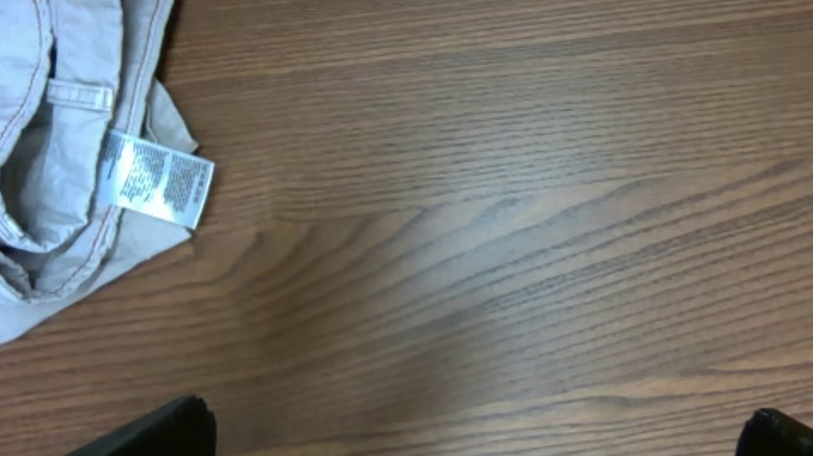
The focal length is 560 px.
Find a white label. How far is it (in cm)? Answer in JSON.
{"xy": [154, 178], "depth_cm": 28.4}
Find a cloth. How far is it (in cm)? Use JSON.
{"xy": [52, 11], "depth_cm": 26.8}
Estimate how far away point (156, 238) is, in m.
0.292
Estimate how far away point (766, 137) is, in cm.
35.2
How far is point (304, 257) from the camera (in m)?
0.317
